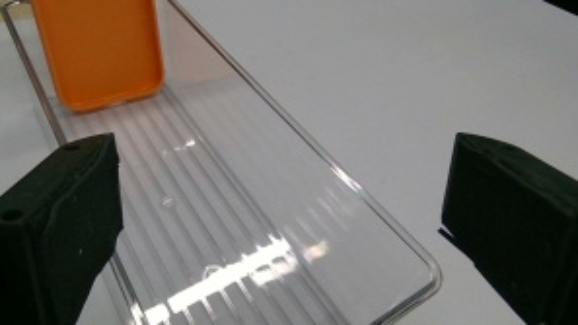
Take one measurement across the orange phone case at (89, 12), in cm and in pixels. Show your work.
Real span ≈ 7.3 cm
Edges: (35, 19), (153, 4)
Span in pixels = √((153 - 35)² + (19 - 4)²) = 119 px
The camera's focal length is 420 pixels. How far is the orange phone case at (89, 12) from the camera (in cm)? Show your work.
Distance = focal length × real span / span in pixels = 420 × 7.3 / 119 = 25.8 cm
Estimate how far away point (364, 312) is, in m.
0.21
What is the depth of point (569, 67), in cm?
43.9
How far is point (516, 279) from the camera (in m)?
0.08
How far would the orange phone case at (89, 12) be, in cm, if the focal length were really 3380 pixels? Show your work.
Distance = focal length × real span / span in pixels = 3380 × 7.3 / 119 = 207.3 cm
